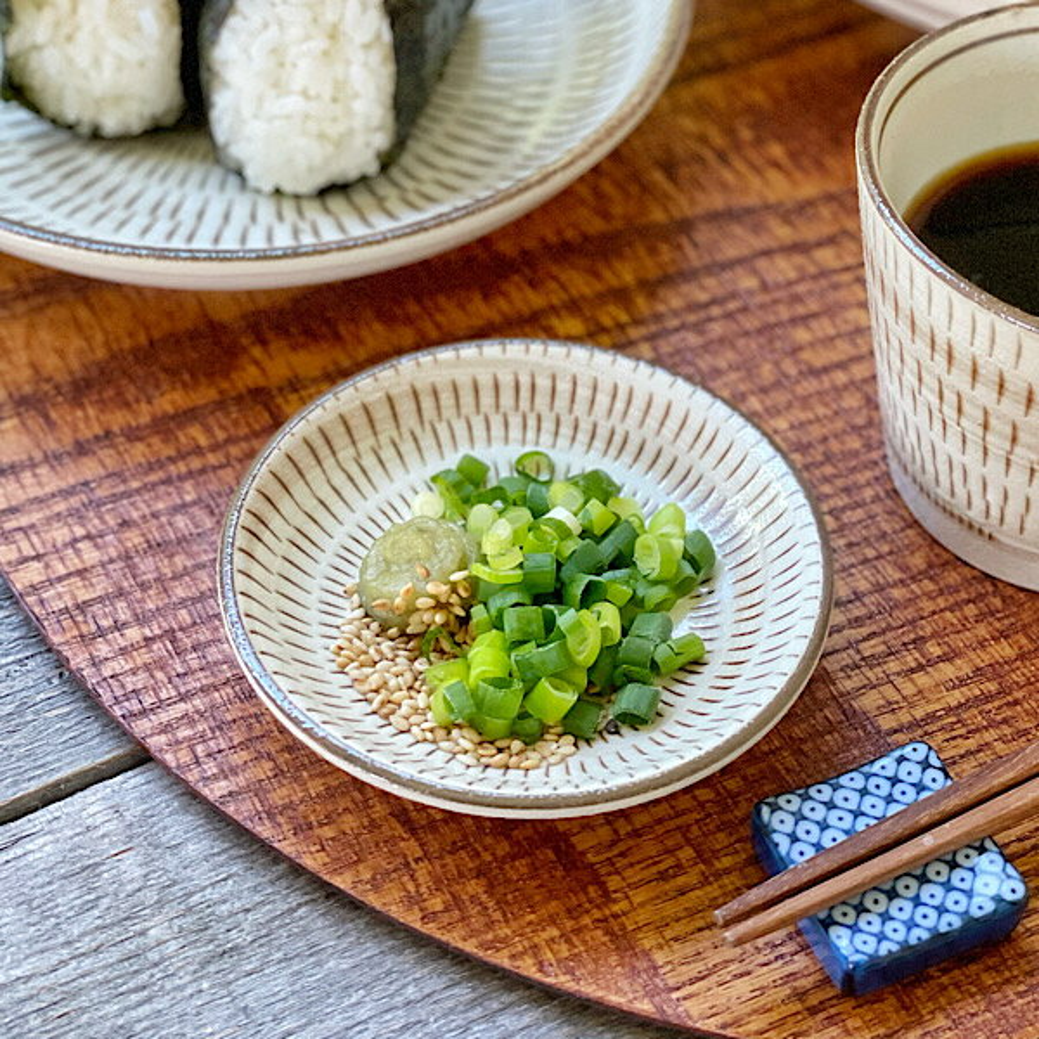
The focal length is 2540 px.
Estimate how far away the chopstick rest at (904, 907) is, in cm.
40.2
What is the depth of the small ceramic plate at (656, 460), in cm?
45.2
